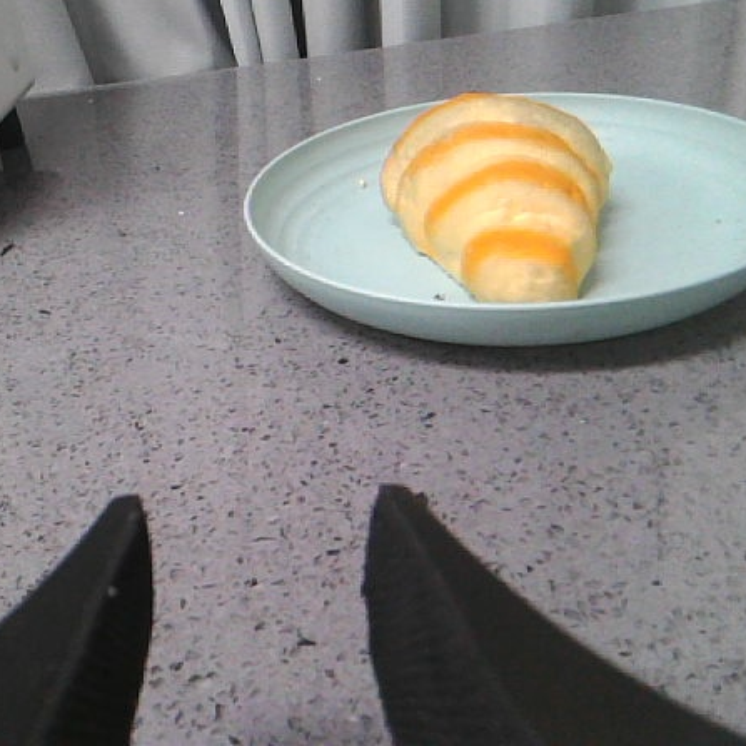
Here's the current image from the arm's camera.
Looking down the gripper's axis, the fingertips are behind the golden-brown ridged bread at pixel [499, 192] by 171 millimetres.
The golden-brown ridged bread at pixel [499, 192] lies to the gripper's right.
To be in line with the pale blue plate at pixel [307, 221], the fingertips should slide 22 millimetres right.
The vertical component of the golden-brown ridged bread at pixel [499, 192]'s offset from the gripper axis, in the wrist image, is 17 millimetres up.
